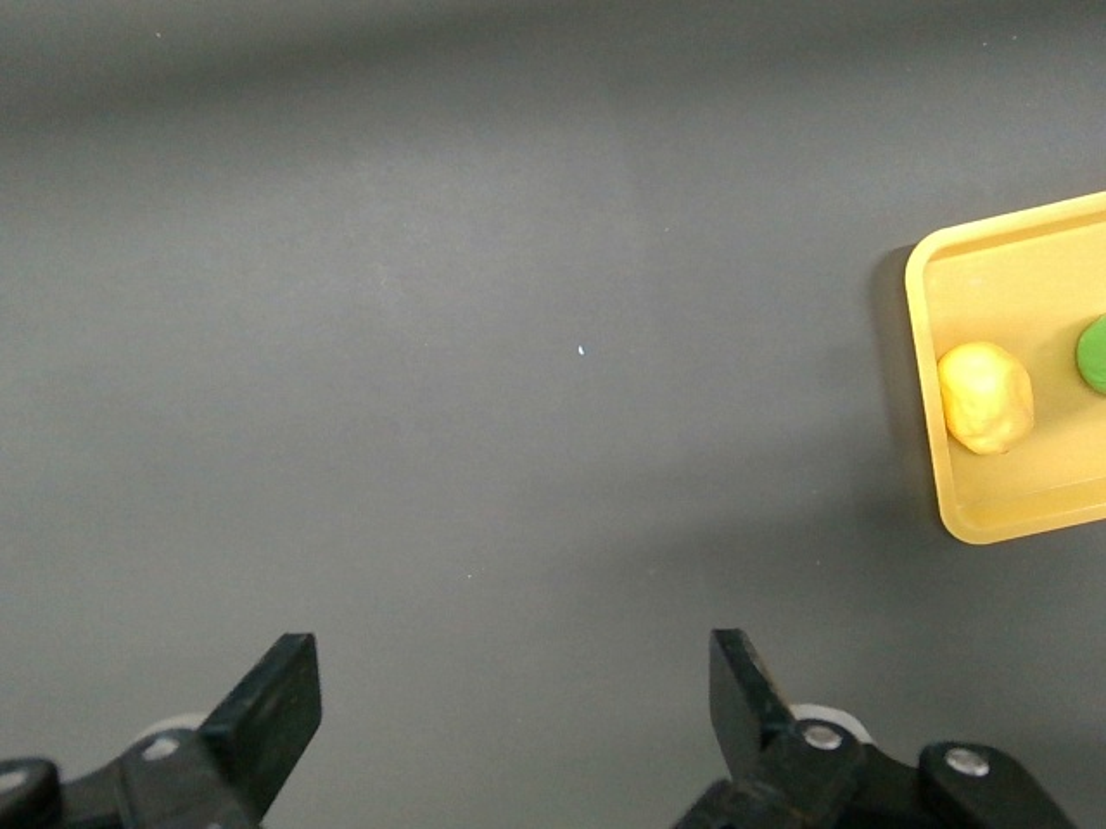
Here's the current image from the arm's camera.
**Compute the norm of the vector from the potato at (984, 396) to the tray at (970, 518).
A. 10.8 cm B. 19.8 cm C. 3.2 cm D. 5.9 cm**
A

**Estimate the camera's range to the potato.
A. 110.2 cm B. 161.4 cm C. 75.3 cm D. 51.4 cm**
D

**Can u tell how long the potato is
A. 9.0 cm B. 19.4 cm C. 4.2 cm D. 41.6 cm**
A

